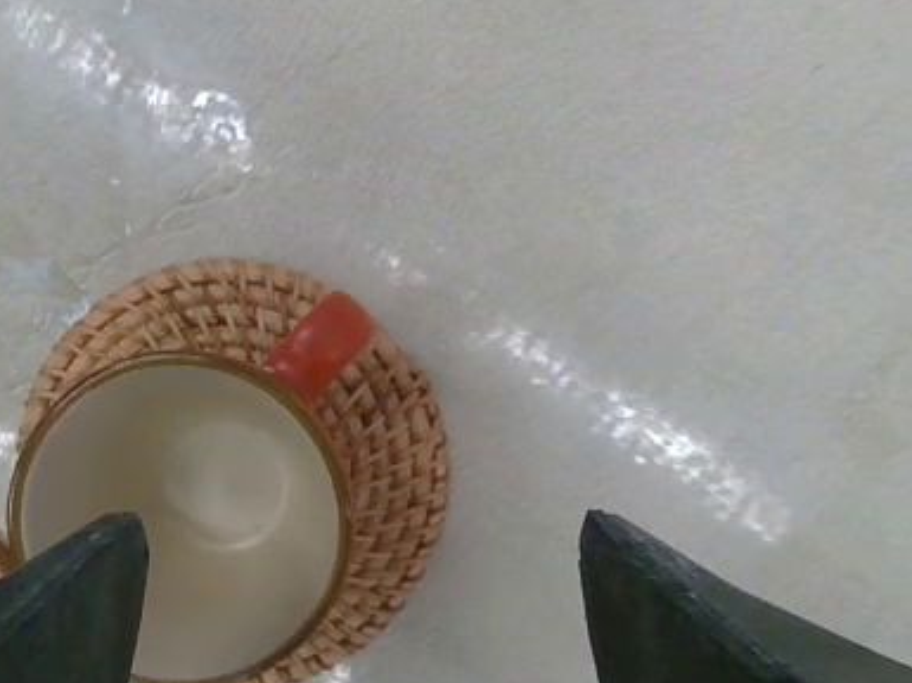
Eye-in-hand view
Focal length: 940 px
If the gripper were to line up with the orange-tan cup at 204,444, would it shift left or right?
Left for the orange-tan cup at 204,444.

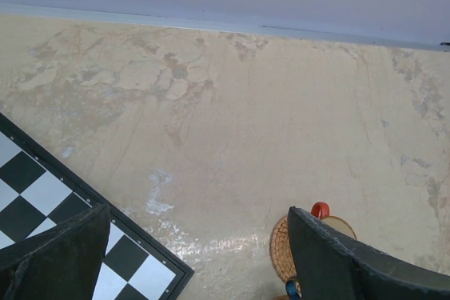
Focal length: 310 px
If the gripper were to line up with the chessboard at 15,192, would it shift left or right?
Left for the chessboard at 15,192.

